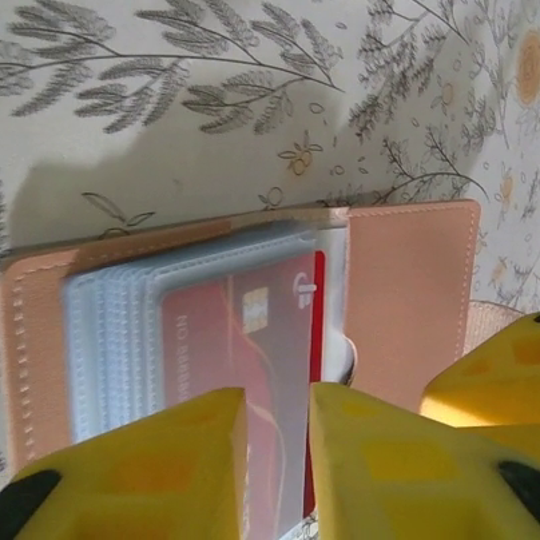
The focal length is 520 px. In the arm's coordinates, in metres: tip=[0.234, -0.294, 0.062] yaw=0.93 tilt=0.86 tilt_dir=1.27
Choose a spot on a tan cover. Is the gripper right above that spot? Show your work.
Tan cover: pixel (412, 251)
Going straight down, the gripper lands at: (177, 361)
Offset right in the image ≈ 0.115 m
Offset up in the image ≈ 0.001 m
Image right, in the arm's axes = (cos(yaw), sin(yaw)) = (cos(0.93), sin(0.93)) = (0.598, 0.802)
Image up, in the arm's axes = (-sin(yaw), cos(yaw)) = (-0.802, 0.598)
Move = offset right × image right + offset up × image up = 0.115 × (0.598, 0.802) + 0.001 × (-0.802, 0.598) = (0.068, 0.093) m
New position = tip + move = (0.234, -0.294) + (0.068, 0.093) = (0.302, -0.201) m
Length of the move = √(0.068² + 0.093²) = 0.115 m
Lined up (within 0.02 m)? 0.115 ≥ 0.02, so no
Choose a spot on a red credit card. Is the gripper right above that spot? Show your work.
Red credit card: pixel (239, 329)
Going straight down, the gripper lands at: (177, 361)
Offset right in the image ≈ 0.019 m
Offset up in the image ≈ 0.002 m
Image right, in the arm's axes = (cos(yaw), sin(yaw)) = (cos(0.93), sin(0.93)) = (0.598, 0.802)
Image up, in the arm's axes = (-sin(yaw), cos(yaw)) = (-0.802, 0.598)
Move = offset right × image right + offset up × image up = 0.019 × (0.598, 0.802) + 0.002 × (-0.802, 0.598) = (0.010, 0.016) m
New position = tip + move = (0.234, -0.294) + (0.010, 0.016) = (0.244, -0.278) m
Length of the move = √(0.010² + 0.016²) = 0.019 m
Lined up (within 0.02 m)? 0.019 < 0.02, so yes
